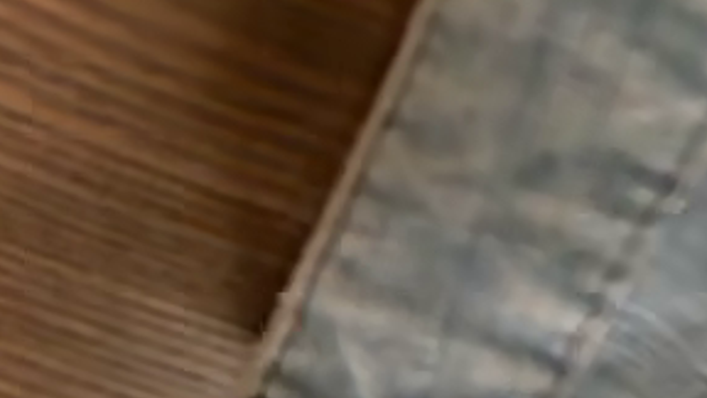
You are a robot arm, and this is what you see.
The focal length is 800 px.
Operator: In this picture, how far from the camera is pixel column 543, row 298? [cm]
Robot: 10.4 cm.
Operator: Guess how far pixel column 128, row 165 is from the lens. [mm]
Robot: 122 mm.
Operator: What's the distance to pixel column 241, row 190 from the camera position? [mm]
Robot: 119 mm.
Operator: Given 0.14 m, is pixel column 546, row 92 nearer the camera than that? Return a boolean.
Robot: True
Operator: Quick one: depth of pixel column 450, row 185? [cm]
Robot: 10.4 cm.
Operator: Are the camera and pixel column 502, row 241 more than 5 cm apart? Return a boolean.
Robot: True
